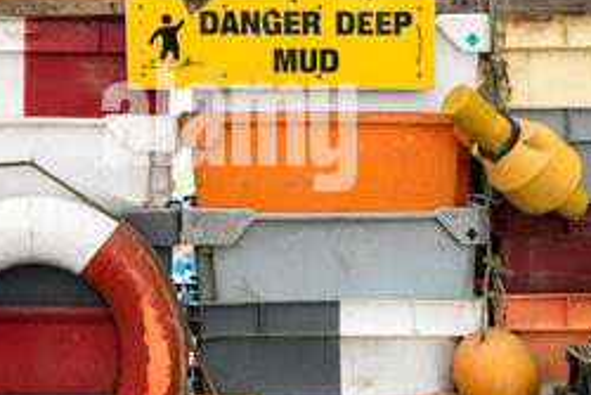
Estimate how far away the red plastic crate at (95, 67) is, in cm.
184.0
